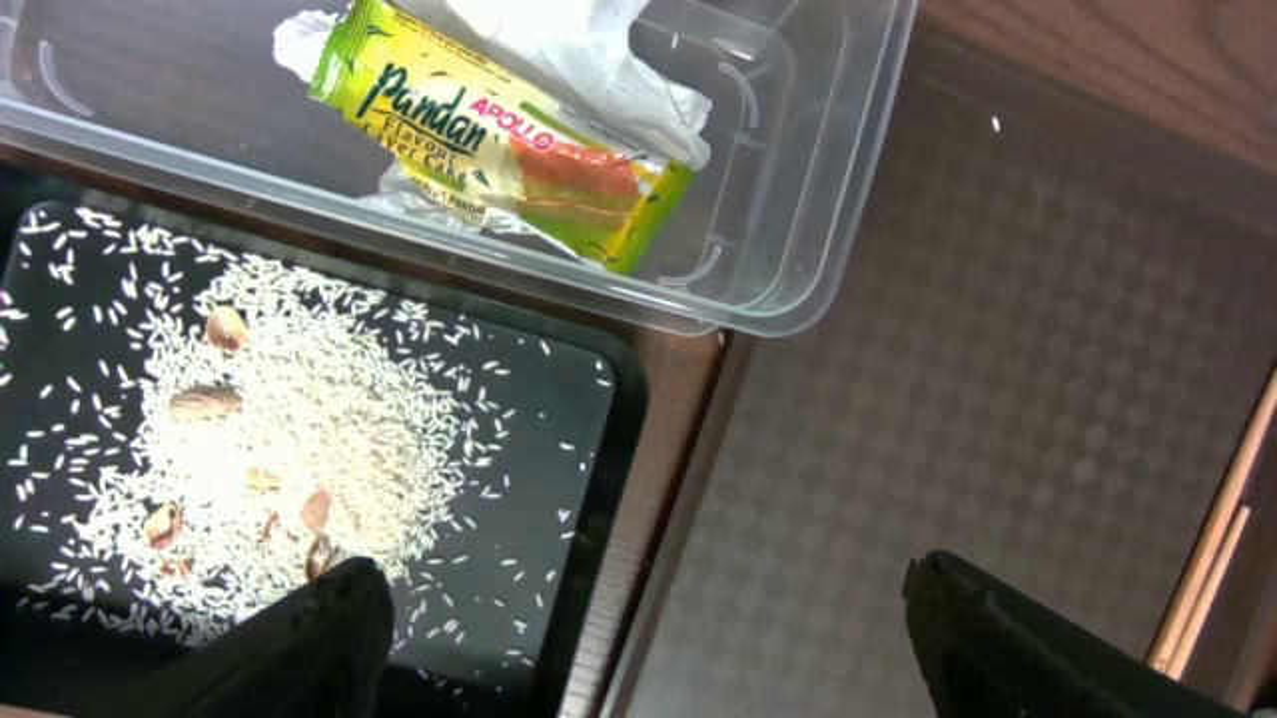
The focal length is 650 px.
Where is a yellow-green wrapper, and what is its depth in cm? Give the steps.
Pixel: (493, 146)
Edge pixels: (323, 53), (653, 236)
Size in the image = √((653 - 323)² + (236 - 53)²) = 377 px
Real size ≈ 13.3 cm
Depth = focal length · real size / size in the image = 650 · 13.3 / 377 = 22.9 cm
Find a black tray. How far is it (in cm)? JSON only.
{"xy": [64, 657], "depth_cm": 26.7}
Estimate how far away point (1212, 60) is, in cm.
31.8
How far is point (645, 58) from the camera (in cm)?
28.0
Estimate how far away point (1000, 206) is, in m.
0.309
